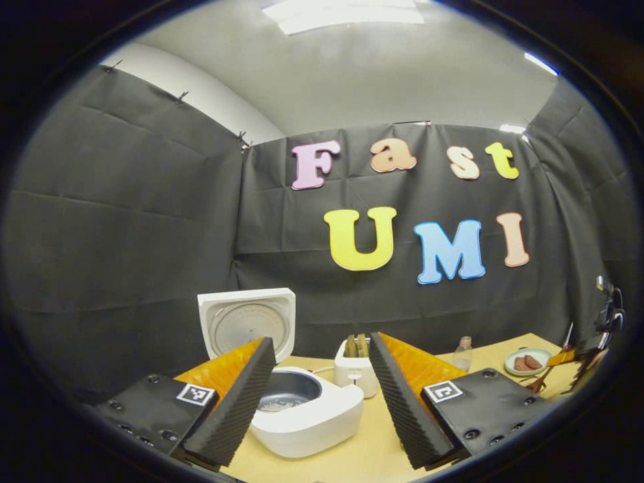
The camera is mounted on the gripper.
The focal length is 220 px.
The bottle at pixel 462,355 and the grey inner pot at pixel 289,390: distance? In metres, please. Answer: I'd say 0.549 m.
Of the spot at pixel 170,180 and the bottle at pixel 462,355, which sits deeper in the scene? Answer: The spot at pixel 170,180 lies farther out.
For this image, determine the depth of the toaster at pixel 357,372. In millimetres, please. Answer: Approximately 509 mm.
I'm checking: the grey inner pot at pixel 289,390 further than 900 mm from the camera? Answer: No.
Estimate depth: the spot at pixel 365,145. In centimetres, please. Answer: Estimated at 111.3 cm.
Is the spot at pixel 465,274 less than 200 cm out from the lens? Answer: Yes.
